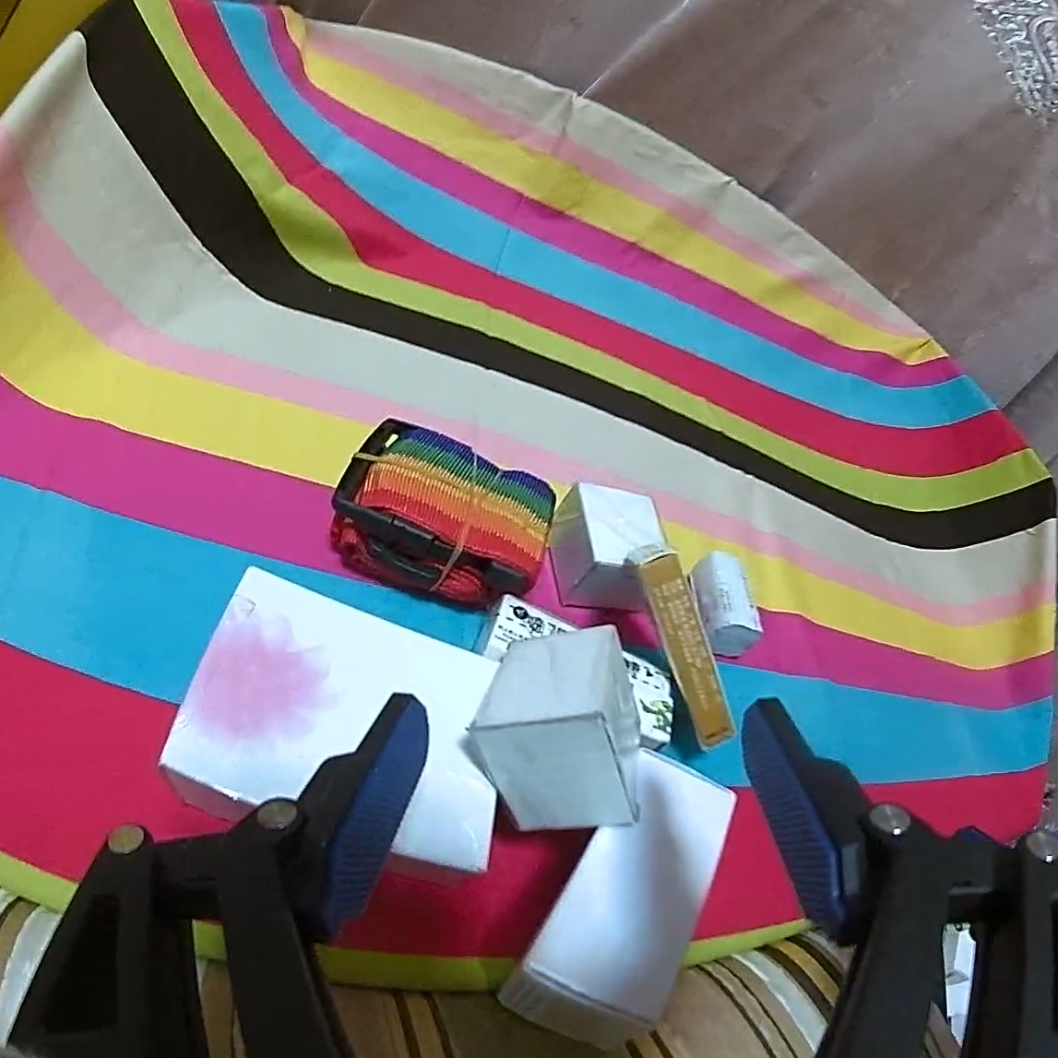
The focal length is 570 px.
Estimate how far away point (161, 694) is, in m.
0.138
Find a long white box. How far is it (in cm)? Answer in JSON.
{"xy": [625, 901], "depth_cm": 12.4}
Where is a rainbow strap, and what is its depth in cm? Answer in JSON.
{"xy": [441, 523], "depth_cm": 19.4}
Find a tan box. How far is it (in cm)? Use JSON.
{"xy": [685, 652], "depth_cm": 20.4}
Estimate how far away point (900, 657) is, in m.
0.371
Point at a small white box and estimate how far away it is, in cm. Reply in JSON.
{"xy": [607, 541], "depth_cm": 23.1}
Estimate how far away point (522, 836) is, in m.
0.172
